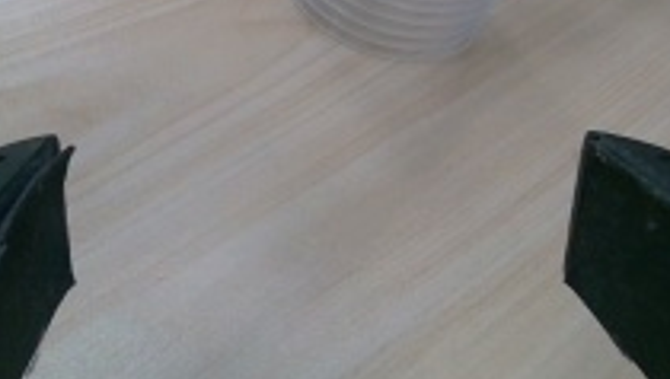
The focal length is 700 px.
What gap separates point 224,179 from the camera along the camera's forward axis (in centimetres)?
18.2

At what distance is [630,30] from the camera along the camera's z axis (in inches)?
10.65

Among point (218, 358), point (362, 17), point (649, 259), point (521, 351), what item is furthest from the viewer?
point (362, 17)

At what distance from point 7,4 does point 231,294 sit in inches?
4.47

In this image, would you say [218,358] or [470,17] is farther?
[470,17]

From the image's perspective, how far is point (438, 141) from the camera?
0.692 ft

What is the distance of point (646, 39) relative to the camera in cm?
27.0

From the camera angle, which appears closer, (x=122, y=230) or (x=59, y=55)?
(x=122, y=230)

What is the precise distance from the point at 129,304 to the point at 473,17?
14.1 cm

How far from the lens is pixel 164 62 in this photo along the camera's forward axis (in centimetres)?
19.9

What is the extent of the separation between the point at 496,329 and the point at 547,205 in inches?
1.83

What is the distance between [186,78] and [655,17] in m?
0.190

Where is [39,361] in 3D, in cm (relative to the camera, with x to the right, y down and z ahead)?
(-6.3, 3.7, 14.4)

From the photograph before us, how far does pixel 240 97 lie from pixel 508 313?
0.093 m

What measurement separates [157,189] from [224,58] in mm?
52

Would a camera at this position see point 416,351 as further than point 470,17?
No

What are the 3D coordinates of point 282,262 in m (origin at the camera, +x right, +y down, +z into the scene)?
(-0.014, 0.018, 0.173)

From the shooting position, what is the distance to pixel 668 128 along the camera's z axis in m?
0.242

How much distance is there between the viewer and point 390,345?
169 millimetres

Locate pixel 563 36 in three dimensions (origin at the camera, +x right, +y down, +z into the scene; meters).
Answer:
(0.082, -0.056, 0.258)

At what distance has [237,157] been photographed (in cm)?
18.7

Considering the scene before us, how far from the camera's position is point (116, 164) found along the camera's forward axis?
17.6 centimetres

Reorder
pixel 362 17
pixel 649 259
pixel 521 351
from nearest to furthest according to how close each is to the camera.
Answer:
pixel 649 259 < pixel 521 351 < pixel 362 17
